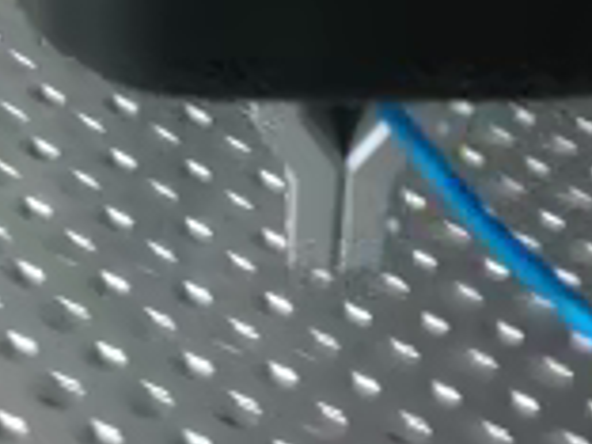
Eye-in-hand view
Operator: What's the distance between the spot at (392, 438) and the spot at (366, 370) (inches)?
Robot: 0.7 in
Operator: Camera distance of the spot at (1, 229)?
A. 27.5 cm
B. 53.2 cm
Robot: A. 27.5 cm
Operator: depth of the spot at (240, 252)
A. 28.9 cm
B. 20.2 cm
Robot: A. 28.9 cm
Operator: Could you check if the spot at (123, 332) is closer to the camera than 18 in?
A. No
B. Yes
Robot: B. Yes
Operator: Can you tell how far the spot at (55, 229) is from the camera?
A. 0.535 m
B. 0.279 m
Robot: B. 0.279 m
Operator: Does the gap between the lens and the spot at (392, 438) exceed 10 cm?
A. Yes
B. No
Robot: A. Yes
